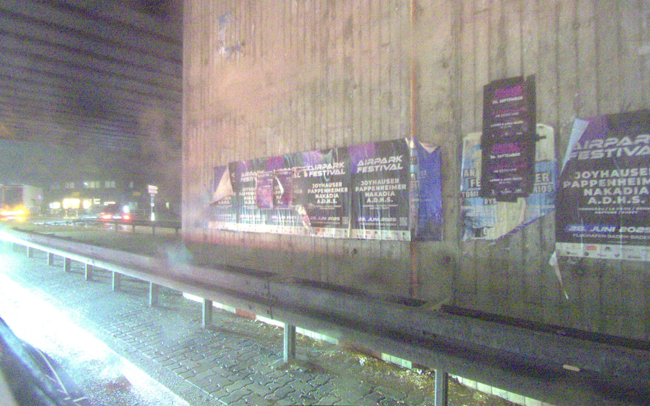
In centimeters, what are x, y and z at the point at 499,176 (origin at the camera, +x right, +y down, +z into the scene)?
(125, -17, 234)

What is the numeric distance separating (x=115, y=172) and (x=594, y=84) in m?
64.9

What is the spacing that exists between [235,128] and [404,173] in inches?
92.8

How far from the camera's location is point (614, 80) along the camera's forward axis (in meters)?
1.97

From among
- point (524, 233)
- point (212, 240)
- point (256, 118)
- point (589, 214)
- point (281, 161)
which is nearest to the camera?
point (589, 214)

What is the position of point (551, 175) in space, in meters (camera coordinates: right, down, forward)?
(1.49, -0.16, 2.17)

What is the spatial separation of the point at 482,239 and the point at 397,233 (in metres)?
0.65

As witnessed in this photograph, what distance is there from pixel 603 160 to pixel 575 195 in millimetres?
238

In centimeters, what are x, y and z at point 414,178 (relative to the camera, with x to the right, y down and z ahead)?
(77, -19, 275)

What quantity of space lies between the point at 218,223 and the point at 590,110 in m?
3.87

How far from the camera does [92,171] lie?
190 ft

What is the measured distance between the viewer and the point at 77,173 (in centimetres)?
5860

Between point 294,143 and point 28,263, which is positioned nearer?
point 294,143

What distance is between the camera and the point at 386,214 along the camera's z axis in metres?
2.87

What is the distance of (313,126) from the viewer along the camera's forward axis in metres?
3.43

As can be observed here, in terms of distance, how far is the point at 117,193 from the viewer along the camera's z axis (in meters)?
56.2

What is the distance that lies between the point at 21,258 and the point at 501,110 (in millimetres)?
11808

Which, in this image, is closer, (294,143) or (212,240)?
(294,143)

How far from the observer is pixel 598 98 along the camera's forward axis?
2.01 meters

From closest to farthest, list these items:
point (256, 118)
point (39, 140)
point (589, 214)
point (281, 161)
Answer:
1. point (589, 214)
2. point (281, 161)
3. point (256, 118)
4. point (39, 140)

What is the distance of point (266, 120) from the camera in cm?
386

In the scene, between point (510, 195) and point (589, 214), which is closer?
point (589, 214)

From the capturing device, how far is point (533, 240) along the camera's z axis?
219 cm
